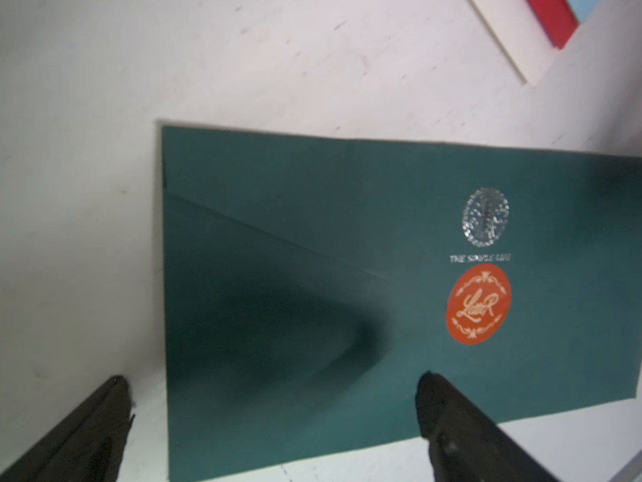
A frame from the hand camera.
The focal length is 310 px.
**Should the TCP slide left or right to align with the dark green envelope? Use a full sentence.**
The dark green envelope is positioned to the gripper's right.

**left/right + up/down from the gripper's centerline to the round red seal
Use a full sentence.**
Lining up the fingers on the round red seal means moving them 77 mm right and 4 mm up.

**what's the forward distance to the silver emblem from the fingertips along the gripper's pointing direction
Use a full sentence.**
Along the tool axis, the silver emblem sits beyond the tool tip by 40 mm.

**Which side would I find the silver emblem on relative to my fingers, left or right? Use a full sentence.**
For alignment with the silver emblem, the direction of travel is right.

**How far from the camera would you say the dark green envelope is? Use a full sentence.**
The dark green envelope appears at a camera distance of 101 mm.

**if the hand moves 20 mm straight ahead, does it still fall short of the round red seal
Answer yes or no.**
yes

